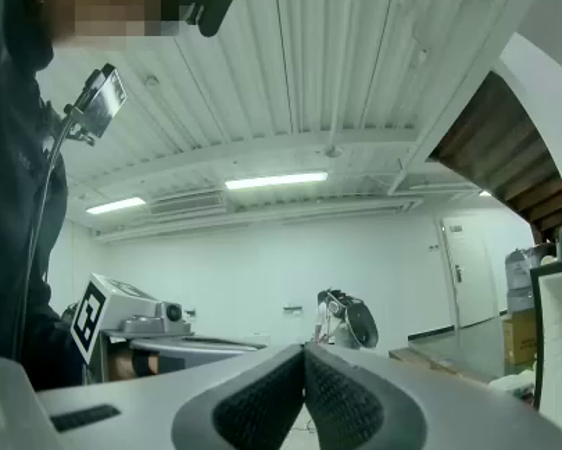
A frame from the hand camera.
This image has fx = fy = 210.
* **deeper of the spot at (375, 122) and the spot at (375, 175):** spot at (375, 175)
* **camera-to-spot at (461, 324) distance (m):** 2.63
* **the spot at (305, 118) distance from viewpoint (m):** 2.11
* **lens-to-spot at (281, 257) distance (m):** 3.61
